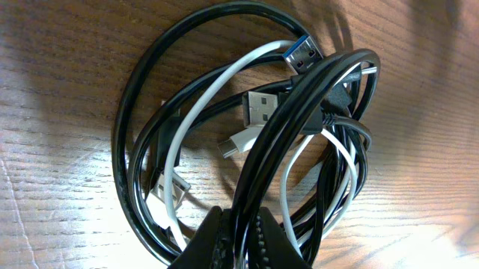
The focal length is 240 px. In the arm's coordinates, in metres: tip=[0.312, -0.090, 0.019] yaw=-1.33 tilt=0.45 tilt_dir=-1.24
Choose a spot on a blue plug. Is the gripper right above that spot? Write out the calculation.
Blue plug: pixel (304, 54)
Spot straight below the gripper: (238, 220)
Gap right in the image ≈ 0.042 m
Gap up in the image ≈ 0.059 m
Image right, in the arm's axes = (cos(yaw), sin(yaw)) = (cos(-1.33), sin(-1.33)) = (0.238, -0.971)
Image up, in the arm's axes = (-sin(yaw), cos(yaw)) = (0.971, 0.238)
Move = gap right * image right + gap up * image up = 0.042 * (0.238, -0.971) + 0.059 * (0.971, 0.238) = (0.067, -0.027) m
New position = tip + move = (0.312, -0.090) + (0.067, -0.027) = (0.379, -0.117) m
Length of the move = sqrt(0.067^2 + (-0.027)^2) = 0.072 m
Lined up (within 0.02 m)? 0.072 >= 0.02, so no
